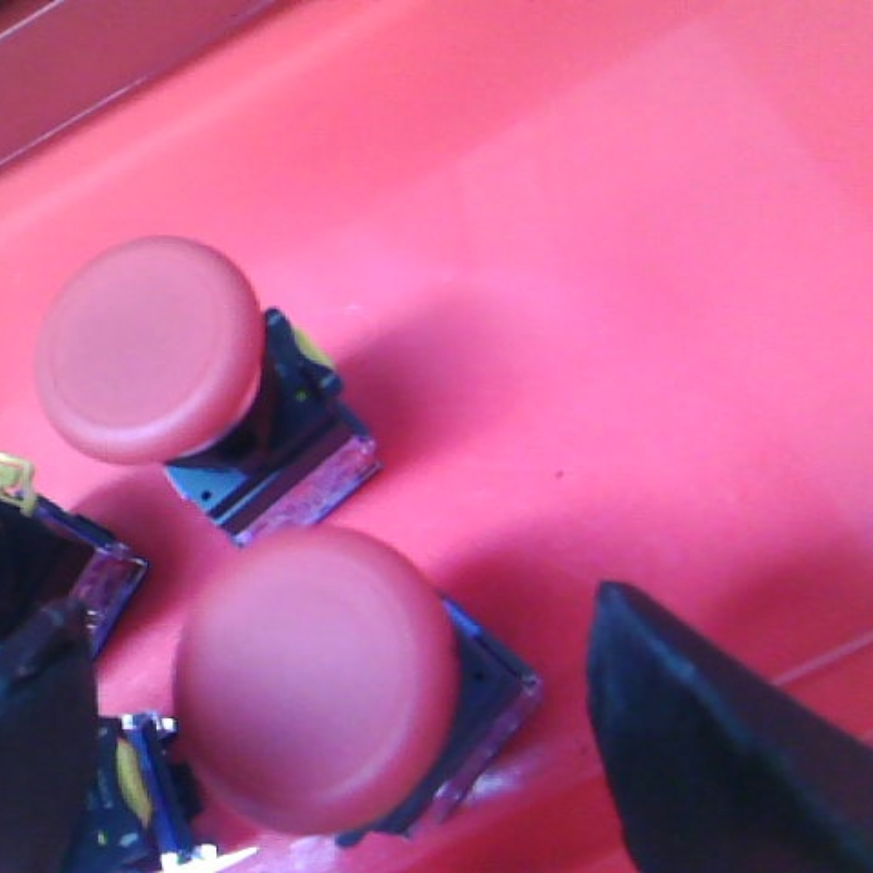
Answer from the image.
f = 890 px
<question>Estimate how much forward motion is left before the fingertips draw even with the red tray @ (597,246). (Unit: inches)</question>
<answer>4.4 inches</answer>
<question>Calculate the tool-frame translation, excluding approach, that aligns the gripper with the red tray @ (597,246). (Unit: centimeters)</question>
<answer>Right 5.7 centimeters, up 3.4 centimeters</answer>
